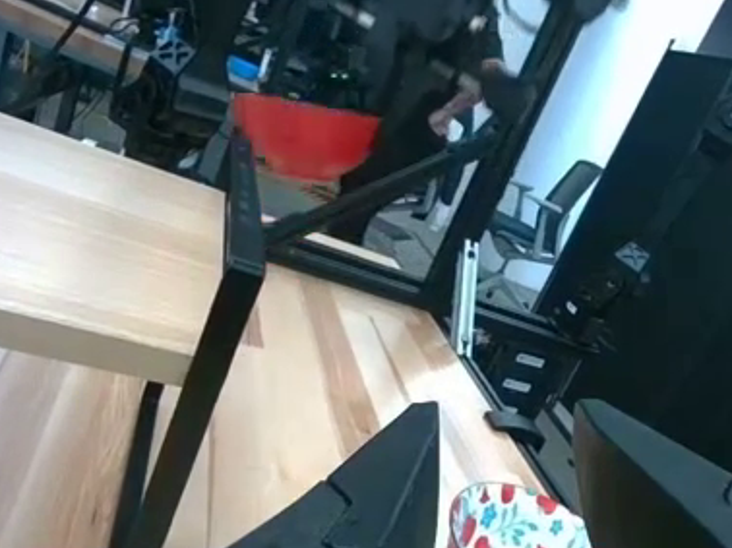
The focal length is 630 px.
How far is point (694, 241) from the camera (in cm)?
248.1
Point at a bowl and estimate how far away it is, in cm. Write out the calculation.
Location: (310, 140)
Opposite edges: (293, 176), (307, 104)
Size in the image = √((307 - 293)² + (176 - 104)²) = 73 px
Real size ≈ 5.5 cm
Distance from the camera = focal length · real size / size in the image = 630 · 5.5 / 73 = 47.5 cm
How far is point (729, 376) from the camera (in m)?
2.287
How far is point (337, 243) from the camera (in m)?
0.862
